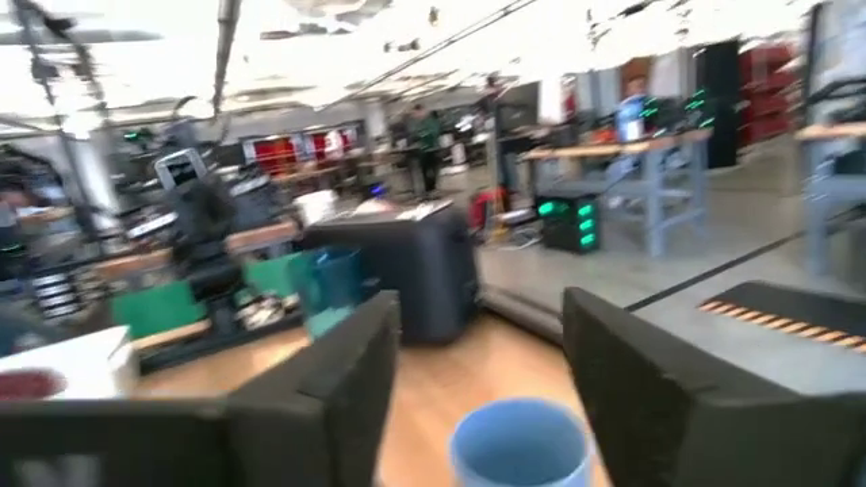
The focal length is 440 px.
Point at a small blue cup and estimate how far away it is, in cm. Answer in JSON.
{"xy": [521, 440], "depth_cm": 28.1}
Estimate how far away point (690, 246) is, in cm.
339.7
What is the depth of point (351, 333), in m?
0.079
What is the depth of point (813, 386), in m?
1.632
